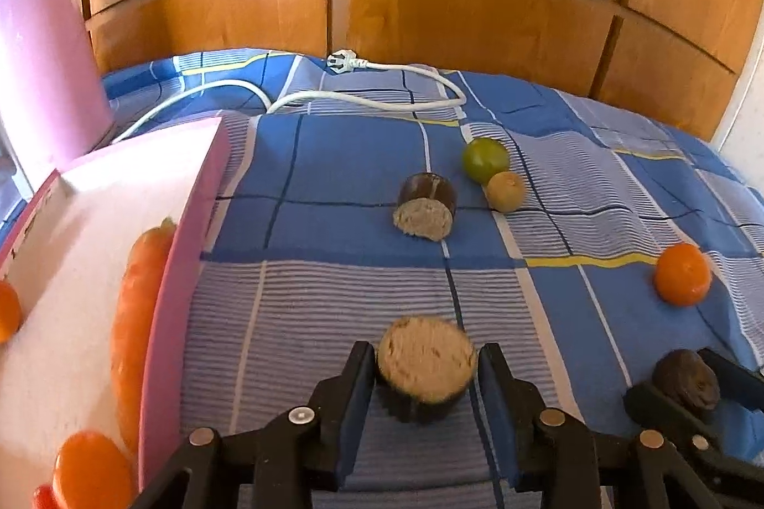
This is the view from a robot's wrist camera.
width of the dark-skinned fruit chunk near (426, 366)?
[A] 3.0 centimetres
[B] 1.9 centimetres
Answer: [A]
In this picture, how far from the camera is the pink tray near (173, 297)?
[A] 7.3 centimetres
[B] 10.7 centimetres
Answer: [B]
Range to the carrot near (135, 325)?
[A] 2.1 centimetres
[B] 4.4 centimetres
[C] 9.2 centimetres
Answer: [C]
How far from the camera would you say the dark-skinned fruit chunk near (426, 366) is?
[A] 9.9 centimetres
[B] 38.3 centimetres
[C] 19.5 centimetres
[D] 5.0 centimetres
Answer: [A]
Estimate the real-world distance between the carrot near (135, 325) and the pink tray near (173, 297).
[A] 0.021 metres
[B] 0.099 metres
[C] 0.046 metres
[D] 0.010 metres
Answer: [A]
